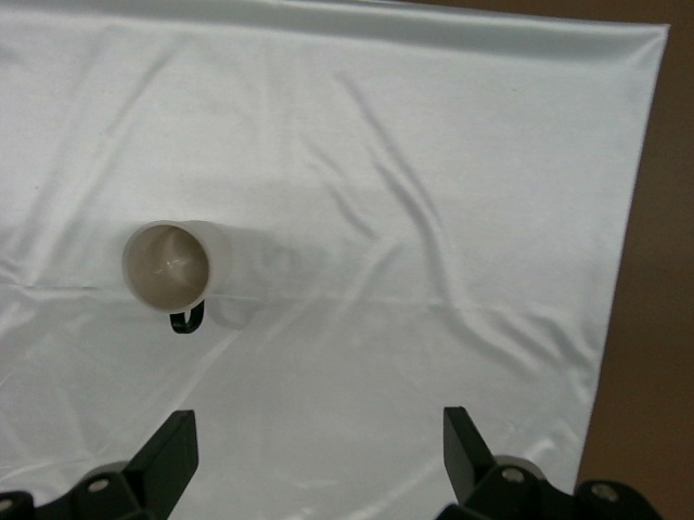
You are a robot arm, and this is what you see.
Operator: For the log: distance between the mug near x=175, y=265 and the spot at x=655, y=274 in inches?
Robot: 22.6 inches
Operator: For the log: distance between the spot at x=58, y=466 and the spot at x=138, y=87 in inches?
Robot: 19.6 inches
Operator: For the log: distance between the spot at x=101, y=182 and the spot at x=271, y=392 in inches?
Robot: 12.9 inches
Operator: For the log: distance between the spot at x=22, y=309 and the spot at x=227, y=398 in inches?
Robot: 11.1 inches
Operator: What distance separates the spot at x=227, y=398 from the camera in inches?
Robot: 20.9 inches
